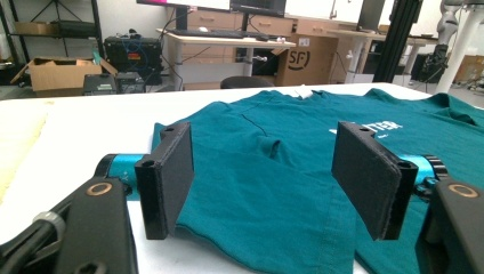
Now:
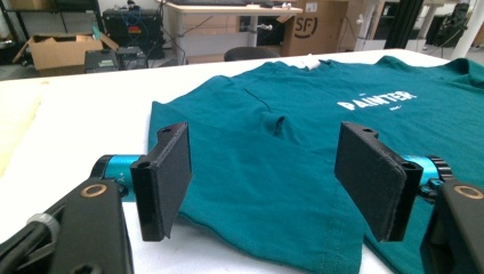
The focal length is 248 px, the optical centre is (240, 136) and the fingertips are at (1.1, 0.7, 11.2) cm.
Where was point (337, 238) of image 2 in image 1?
[329, 253]
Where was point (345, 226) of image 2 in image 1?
[337, 242]
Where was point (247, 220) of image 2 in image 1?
[245, 235]
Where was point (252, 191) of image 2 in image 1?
[250, 208]
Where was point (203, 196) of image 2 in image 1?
[204, 212]
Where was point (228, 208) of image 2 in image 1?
[227, 223]
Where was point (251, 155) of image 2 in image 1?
[248, 176]
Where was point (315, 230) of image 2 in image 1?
[309, 245]
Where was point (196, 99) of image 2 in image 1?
[196, 123]
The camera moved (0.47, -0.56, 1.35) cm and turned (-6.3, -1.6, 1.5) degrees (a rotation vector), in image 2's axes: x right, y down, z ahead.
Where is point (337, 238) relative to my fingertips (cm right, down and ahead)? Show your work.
Same point in image 1: (329, 253)
Lens distortion: small
Without the rotation = (329, 253) rotated by (6.3, 1.6, -1.5) degrees = (335, 220)
Shift in y = 220 - 238 = -18 px
Pixels from centre = 220 - 136 = 84 px
Depth = (focal length * move down - pixels from centre * move ahead) / shift = (248 * (-0.56) - 84 * 1.35) / (-18) = (-138.88 - 113.4) / (-18) = -252.28 / (-18) = 14.0 cm
Right of the camera = (x - centre x) * depth / focal length = (337 - 240) * 14.0 / 248 = 5.5 cm
Down from the camera = (y - centre y) * depth / focal length = (238 - 136) * 14.0 / 248 = 5.8 cm
Offset = (right, down, depth) - fingertips = (5.5, 5.8, 14.0) - (1.1, 0.7, 11.2) = (4.4, 5.1, 2.8) cm
Between the fingers? no
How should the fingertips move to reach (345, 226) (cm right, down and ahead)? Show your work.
Same point in image 1: (337, 242)
Lens distortion: small
Without the rotation = (337, 242) rotated by (6.3, 1.6, -1.5) degrees = (343, 210)
Shift in y = 210 - 226 = -16 px
Pixels from centre = 210 - 136 = 74 px
Depth = (focal length * move down - pixels from centre * move ahead) / shift = (248 * (-0.56) - 74 * 1.35) / (-16) = (-138.88 - 99.9) / (-16) = -238.78 / (-16) = 14.9 cm
Right of the camera = (x - centre x) * depth / focal length = (345 - 240) * 14.9 / 248 = 6.3 cm
Down from the camera = (y - centre y) * depth / focal length = (226 - 136) * 14.9 / 248 = 5.4 cm
Offset = (right, down, depth) - fingertips = (6.3, 5.4, 14.9) - (1.1, 0.7, 11.2) = (5.2, 4.7, 3.7) cm
Between the fingers? no
